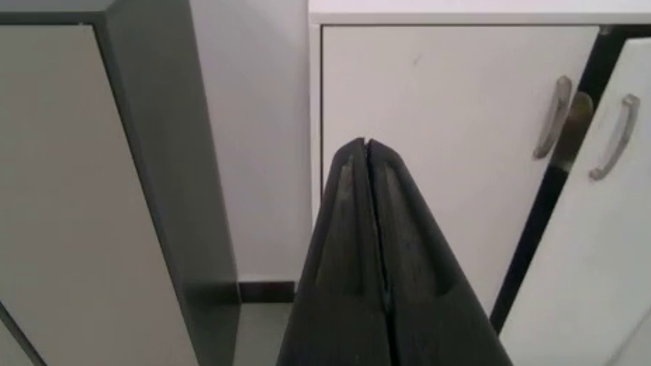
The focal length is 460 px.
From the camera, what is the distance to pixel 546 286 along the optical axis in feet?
2.033

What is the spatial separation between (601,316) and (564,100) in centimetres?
39.8

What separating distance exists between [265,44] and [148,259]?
32.9 cm

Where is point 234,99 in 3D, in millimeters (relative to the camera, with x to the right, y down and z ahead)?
(-141, -128, 714)

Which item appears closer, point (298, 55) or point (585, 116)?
point (585, 116)

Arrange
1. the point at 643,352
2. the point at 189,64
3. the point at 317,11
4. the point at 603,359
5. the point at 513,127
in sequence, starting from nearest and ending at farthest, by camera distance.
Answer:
1. the point at 317,11
2. the point at 513,127
3. the point at 189,64
4. the point at 603,359
5. the point at 643,352

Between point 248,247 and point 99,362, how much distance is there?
1.073ft

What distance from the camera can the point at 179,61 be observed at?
0.565 m

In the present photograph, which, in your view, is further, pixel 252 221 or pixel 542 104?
pixel 252 221

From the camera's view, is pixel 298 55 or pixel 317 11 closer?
pixel 317 11

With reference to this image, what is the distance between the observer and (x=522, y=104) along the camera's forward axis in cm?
43.2

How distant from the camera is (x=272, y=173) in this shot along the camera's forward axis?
811 mm

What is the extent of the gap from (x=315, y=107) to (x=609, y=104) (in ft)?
0.910

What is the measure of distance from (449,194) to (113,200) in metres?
0.353

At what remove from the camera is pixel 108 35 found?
37.2 cm

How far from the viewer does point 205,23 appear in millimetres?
641

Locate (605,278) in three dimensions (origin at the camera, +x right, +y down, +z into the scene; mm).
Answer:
(365, 124, 608)

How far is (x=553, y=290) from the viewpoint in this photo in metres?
0.627

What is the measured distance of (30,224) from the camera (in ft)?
1.673

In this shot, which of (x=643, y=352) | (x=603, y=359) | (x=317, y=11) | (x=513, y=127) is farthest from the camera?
(x=643, y=352)

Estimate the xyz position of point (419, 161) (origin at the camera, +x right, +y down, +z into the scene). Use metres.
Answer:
(0.094, -0.022, 0.469)

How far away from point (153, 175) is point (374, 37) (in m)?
0.264

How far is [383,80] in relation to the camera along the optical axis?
40.7 centimetres
